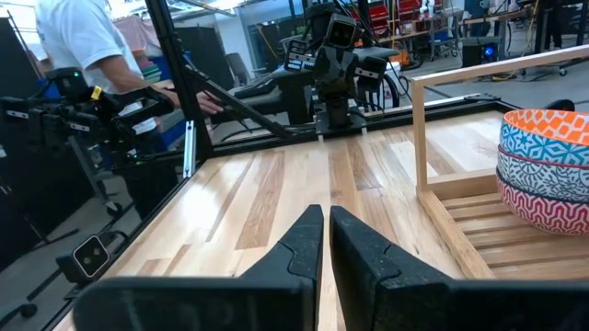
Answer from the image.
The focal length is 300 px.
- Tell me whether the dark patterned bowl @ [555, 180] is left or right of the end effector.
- right
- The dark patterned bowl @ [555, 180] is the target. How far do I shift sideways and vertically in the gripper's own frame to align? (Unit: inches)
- right by 9.0 in / down by 2.1 in
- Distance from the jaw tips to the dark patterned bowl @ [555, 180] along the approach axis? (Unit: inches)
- roughly 6.4 in
